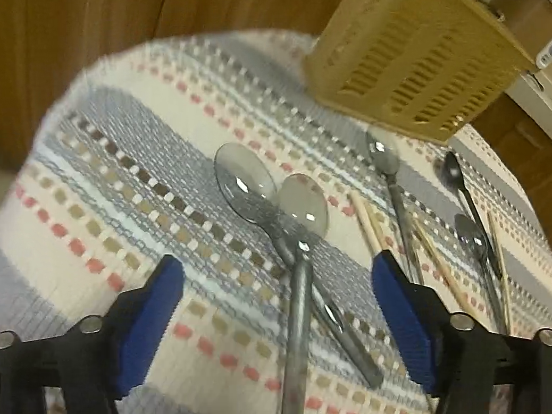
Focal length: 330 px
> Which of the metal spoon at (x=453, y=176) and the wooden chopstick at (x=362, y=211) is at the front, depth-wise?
the wooden chopstick
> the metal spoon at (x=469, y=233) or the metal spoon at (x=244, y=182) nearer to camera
the metal spoon at (x=244, y=182)
